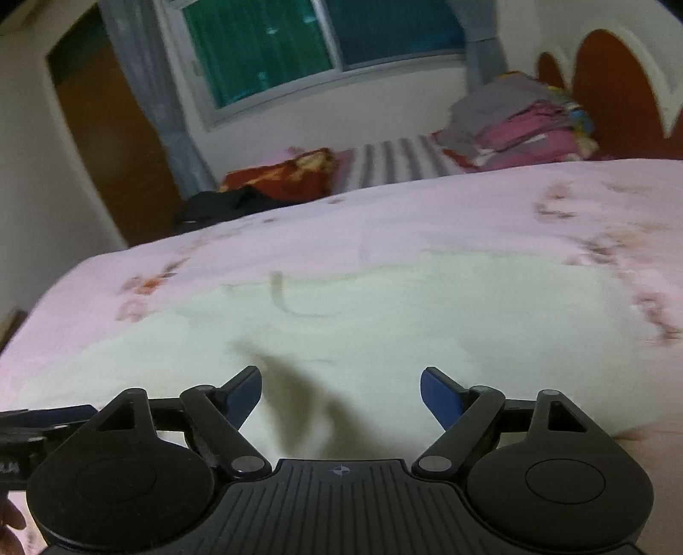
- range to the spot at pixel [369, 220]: 14.9 inches
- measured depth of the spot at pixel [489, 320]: 8.5 inches
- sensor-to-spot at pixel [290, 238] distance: 15.6 inches
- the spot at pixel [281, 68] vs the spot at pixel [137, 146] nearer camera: the spot at pixel [281, 68]
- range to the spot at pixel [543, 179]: 13.7 inches
